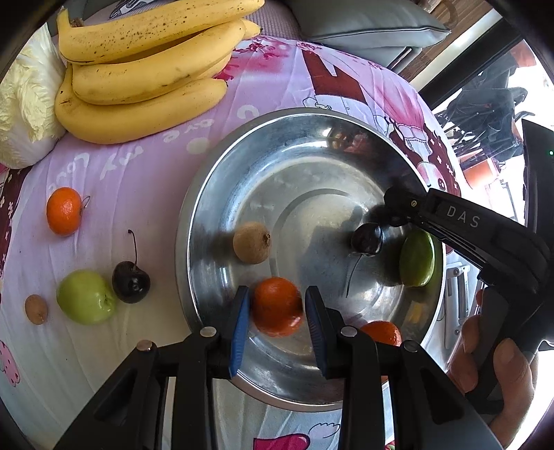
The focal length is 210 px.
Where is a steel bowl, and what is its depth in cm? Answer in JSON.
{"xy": [214, 194], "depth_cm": 12.5}
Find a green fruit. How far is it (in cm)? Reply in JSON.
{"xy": [417, 258], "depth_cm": 15.9}
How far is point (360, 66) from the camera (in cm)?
24.5
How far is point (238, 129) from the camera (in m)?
0.126
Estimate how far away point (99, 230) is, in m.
0.121
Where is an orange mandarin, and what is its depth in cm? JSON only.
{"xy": [275, 306], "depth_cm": 11.5}
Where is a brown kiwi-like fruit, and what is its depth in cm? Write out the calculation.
Position in the image: (251, 242)
Edge pixels: (252, 221), (252, 264)
Size in the image = 264 - 221 = 43 px
Physical size ~ 2.7 cm
Distance = focal length * physical size / size in the image = 210 * 2.7 / 43 = 13.2 cm
